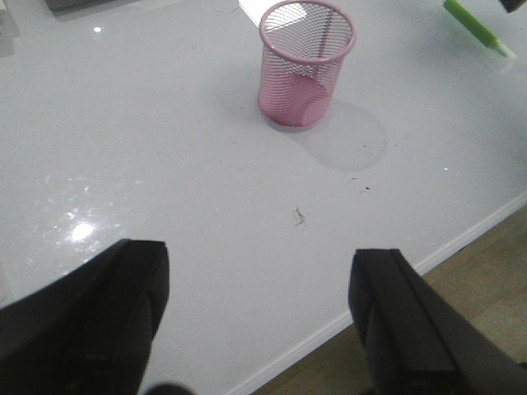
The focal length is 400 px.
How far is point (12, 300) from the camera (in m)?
0.324
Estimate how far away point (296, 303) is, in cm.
33.8
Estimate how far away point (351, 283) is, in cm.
11.2
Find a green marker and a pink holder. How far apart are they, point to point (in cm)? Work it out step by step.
Green marker: at (459, 12), depth ≈ 54.4 cm
Pink holder: at (308, 34), depth ≈ 41.7 cm
Gap in the image plane ≈ 22.9 cm
Depth gap = 54.4 - 41.7 = 12.7 cm
Total distance = √(gap in the image plane² + depth gap²) = √(22.9² + 12.7²) = 26.2 cm
